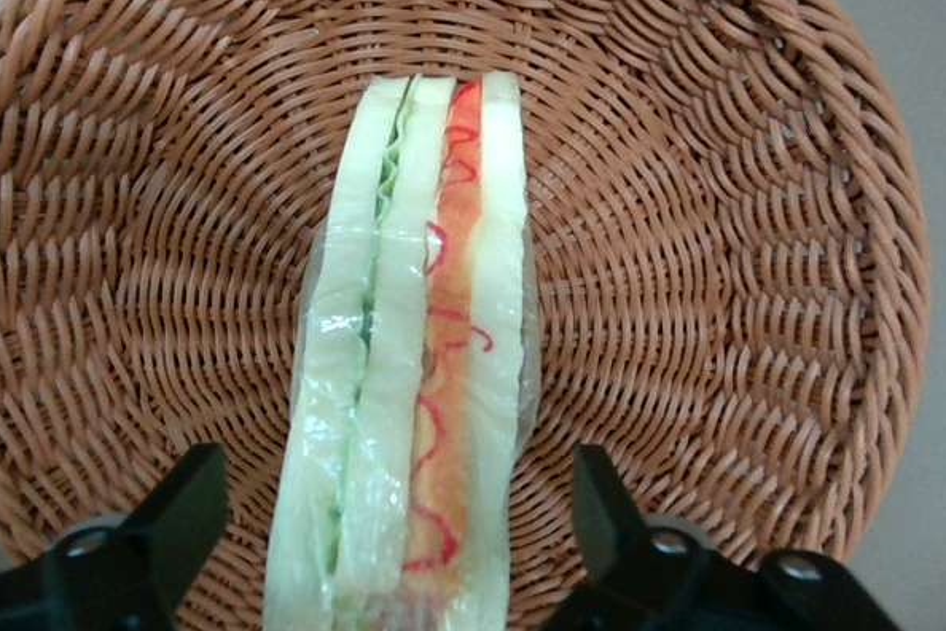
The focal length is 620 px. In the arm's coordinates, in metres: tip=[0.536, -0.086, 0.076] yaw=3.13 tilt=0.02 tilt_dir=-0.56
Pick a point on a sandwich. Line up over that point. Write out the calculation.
Sandwich: at (416, 317)
Going straight down, the gripper lands at: (404, 457)
Gap right in the picture ≈ 0.005 m
Gap up in the picture ≈ 0.044 m
Picture right, in the arm's axes = (cos(yaw), sin(yaw)) = (cos(3.13), sin(3.13)) = (-1.000, 0.012)
Picture up, in the arm's axes = (-sin(yaw), cos(yaw)) = (-0.012, -1.000)
Move = gap right × picture right + gap up × picture up = 0.005 × (-1.000, 0.012) + 0.044 × (-0.012, -1.000) = (-0.006, -0.044) m
New position = tip + move = (0.536, -0.086) + (-0.006, -0.044) = (0.530, -0.130) m
Length of the move = √((-0.006)² + (-0.044)²) = 0.044 m
Lined up before moving (within 0.02 m)? 0.044 ≥ 0.02, so no
